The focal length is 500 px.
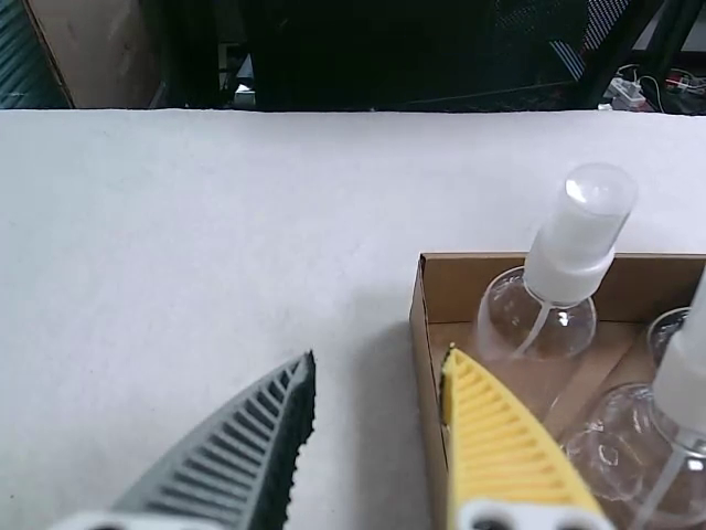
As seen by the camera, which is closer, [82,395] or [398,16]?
[82,395]

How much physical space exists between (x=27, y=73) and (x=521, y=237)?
1.03 meters

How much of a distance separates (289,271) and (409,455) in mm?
135

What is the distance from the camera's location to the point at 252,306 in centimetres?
29.6

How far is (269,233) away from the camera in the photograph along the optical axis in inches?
13.40

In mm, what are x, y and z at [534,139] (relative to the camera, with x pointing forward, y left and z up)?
(424, -153, 108)

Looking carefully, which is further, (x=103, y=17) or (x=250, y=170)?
(x=103, y=17)

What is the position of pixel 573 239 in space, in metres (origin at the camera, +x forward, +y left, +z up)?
(0.147, -0.064, 0.008)

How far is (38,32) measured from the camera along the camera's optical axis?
0.95 metres

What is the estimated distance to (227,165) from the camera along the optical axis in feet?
1.29

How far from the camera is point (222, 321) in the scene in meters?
0.29

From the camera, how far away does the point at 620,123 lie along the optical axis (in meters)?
0.44

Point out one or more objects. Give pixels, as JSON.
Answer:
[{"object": "cardboard box", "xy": [420, 309]}]

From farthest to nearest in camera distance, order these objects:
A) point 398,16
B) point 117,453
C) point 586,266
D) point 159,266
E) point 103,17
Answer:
1. point 103,17
2. point 398,16
3. point 159,266
4. point 117,453
5. point 586,266

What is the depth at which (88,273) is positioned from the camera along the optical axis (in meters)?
0.31

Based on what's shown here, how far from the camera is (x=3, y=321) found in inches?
11.26

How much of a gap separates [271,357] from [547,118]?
334 mm

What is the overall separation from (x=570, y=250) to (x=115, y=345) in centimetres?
23.9
